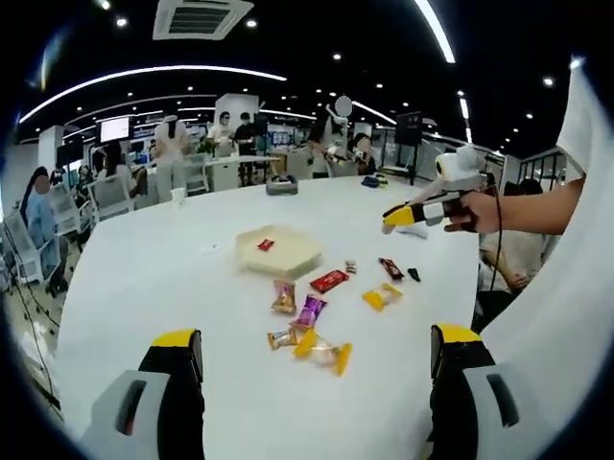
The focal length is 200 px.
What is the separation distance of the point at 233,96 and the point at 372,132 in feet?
13.802

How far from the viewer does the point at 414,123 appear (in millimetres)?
1623

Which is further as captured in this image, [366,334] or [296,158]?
[296,158]

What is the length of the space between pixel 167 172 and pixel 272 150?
11.633 ft

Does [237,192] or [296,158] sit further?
[296,158]

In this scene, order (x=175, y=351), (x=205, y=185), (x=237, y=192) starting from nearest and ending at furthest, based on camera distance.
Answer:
(x=175, y=351) < (x=237, y=192) < (x=205, y=185)

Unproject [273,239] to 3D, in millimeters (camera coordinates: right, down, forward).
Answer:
(-106, 9, 550)

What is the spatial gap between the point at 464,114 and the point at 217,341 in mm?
5918

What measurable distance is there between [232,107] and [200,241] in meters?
5.697

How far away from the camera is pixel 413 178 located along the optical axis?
201.9cm

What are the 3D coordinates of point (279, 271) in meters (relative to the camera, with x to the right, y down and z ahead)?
(-0.065, 0.071, 0.396)

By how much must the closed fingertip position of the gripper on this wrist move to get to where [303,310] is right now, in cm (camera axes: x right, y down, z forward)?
(-1.2, 7.0, 18.9)

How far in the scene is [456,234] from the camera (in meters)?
0.731

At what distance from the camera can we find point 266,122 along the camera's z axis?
356.7 centimetres

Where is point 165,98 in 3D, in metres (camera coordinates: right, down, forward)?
(-3.884, -3.636, 3.341)

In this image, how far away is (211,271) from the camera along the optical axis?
39.9cm

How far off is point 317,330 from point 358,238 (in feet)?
1.231

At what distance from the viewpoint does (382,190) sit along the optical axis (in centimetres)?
135.7

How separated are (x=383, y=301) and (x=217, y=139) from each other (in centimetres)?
413.6

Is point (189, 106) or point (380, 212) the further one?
point (189, 106)

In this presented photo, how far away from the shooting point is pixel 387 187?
4.897 feet

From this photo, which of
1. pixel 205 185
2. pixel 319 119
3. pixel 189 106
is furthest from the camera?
pixel 189 106

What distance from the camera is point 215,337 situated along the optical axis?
0.836 ft

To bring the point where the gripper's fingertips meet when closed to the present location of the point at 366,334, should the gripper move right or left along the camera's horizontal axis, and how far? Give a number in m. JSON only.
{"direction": "right", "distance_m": 0.088}

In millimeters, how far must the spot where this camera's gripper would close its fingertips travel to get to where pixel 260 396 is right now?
169

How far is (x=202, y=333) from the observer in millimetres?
255

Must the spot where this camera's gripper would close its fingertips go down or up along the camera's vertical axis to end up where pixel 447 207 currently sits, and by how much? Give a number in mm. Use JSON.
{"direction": "up", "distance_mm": 94}
